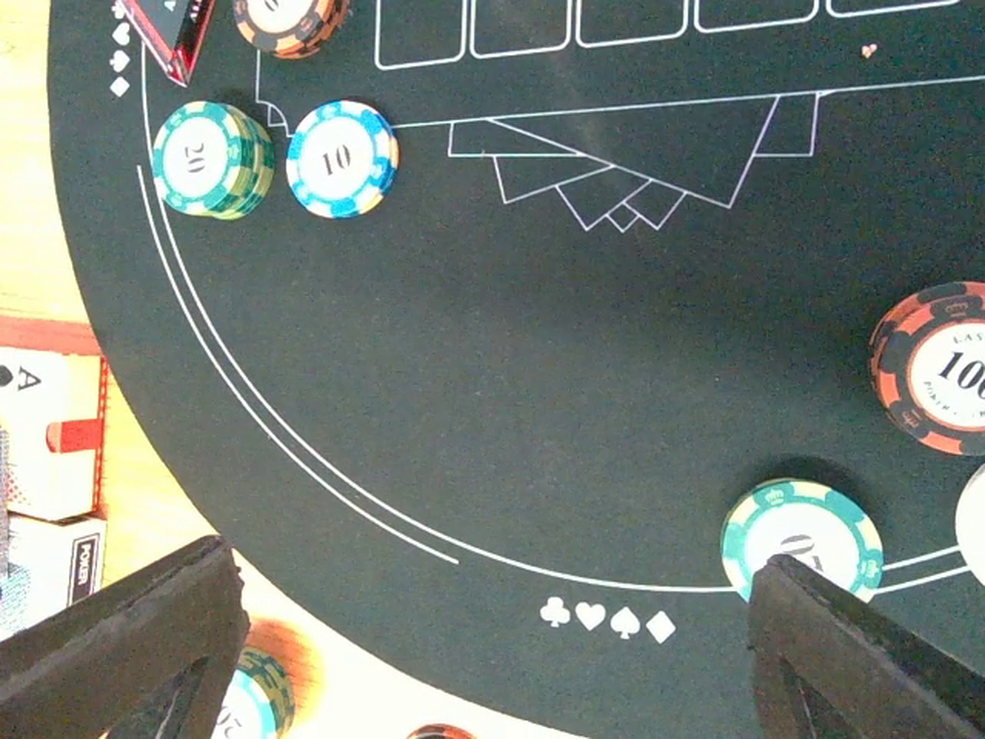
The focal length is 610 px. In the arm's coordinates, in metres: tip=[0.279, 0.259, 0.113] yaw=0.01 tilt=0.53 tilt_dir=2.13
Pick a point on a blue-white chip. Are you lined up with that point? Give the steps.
Blue-white chip: pixel (343, 154)
Going straight down, the gripper lands at: (595, 477)
Gap right in the picture ~ -0.085 m
Gap up in the picture ~ 0.107 m
Picture right, in the arm's axes = (cos(yaw), sin(yaw)) = (cos(0.01), sin(0.01)) = (1.000, 0.010)
Picture up, in the arm's axes = (-sin(yaw), cos(yaw)) = (-0.010, 1.000)
Move = gap right * picture right + gap up * picture up = -0.085 * (1.000, 0.010) + 0.107 * (-0.010, 1.000) = (-0.086, 0.106) m
Target = tip + move = (0.279, 0.259) + (-0.086, 0.106) = (0.193, 0.365) m
Distance to move = sqrt((-0.086)**2 + 0.106**2) = 0.136 m
Lined up (within 0.02 m)? 0.136 >= 0.02, so no
